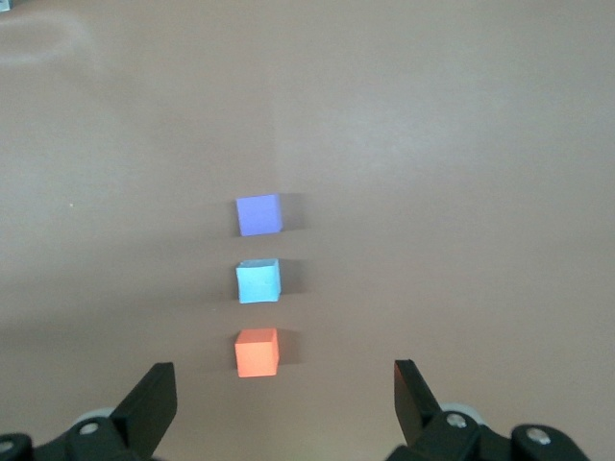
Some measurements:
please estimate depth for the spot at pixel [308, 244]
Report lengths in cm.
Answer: ~65.0 centimeters.
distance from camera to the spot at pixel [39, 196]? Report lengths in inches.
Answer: ~25.8 inches.
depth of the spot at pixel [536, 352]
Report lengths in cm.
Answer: ~66.2 centimeters.
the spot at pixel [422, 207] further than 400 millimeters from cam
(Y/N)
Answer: Y.
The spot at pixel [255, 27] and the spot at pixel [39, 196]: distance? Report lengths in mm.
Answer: ~478 millimeters.
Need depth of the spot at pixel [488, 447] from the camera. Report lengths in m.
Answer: ~0.099 meters.
